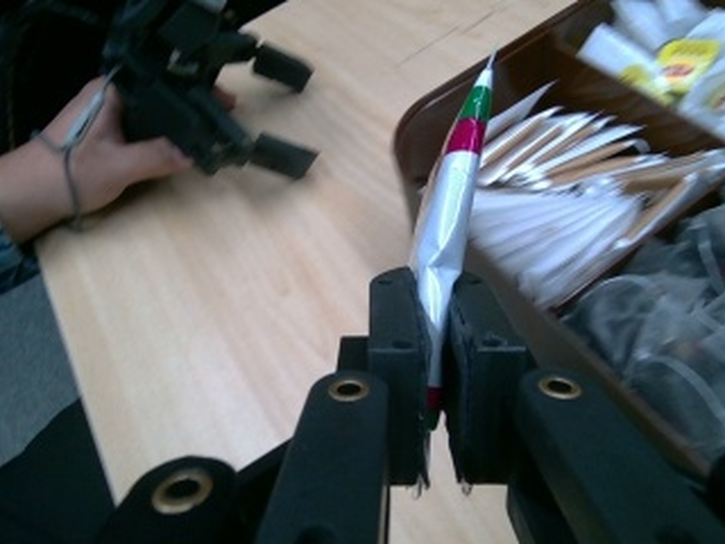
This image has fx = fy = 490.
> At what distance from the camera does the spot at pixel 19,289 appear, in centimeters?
122.4 cm
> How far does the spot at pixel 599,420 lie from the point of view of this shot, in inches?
2.4 in
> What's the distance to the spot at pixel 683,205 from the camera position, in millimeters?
203 mm
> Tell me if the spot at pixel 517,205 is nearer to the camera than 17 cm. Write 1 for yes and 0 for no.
0
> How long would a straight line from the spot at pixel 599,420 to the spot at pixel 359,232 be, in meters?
0.244 m
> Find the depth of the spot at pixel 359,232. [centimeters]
29.9 cm
